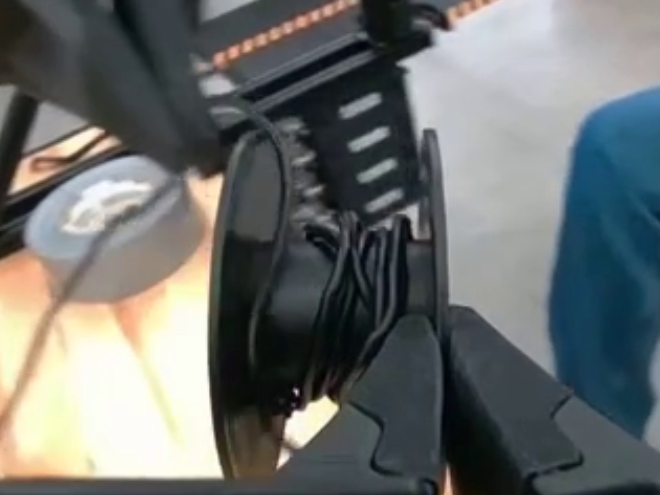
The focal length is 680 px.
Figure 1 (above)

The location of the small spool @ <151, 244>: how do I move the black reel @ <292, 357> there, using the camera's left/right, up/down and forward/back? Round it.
left by 0.16 metres / up by 0.01 metres / forward by 0.41 metres
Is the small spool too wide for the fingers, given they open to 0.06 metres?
yes
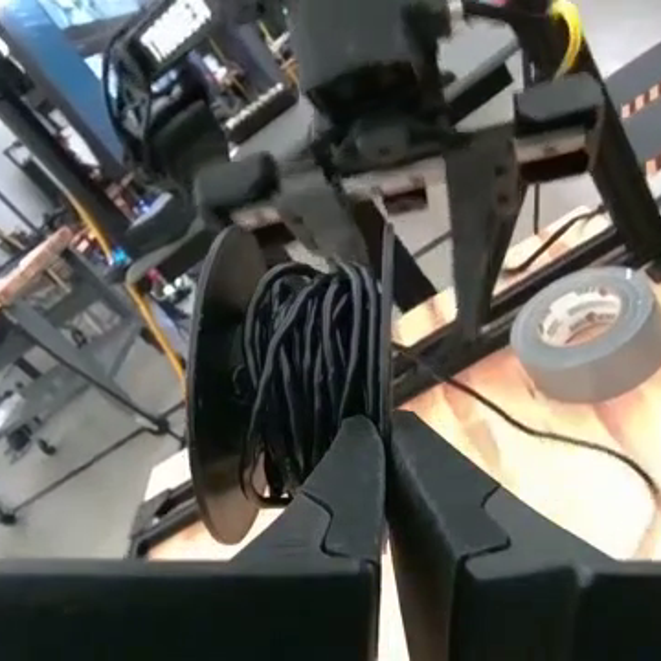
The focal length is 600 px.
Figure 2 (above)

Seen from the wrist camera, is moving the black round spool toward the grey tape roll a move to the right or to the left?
right
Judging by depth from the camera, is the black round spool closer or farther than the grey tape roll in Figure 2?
closer
